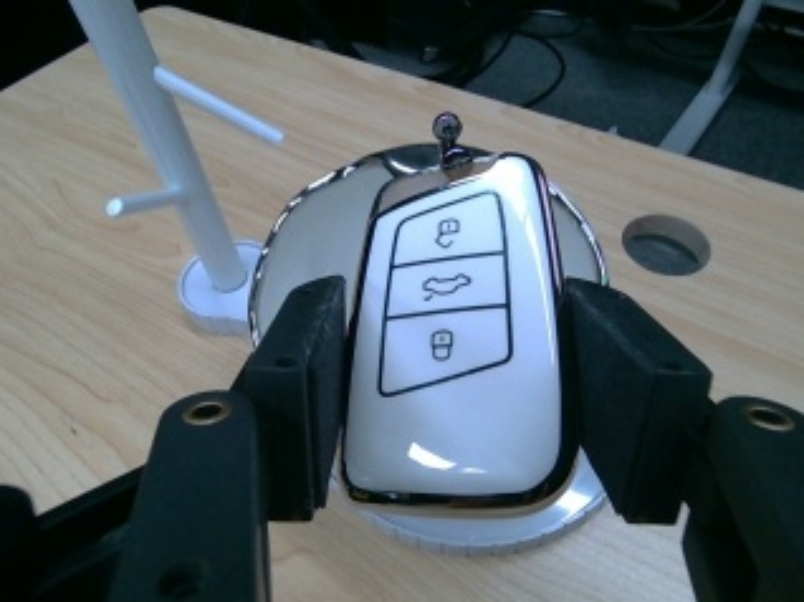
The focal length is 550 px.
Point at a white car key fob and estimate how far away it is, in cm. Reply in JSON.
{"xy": [456, 438], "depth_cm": 8.7}
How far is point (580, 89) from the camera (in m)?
1.542
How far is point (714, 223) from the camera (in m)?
0.334
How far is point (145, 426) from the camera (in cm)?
27.5
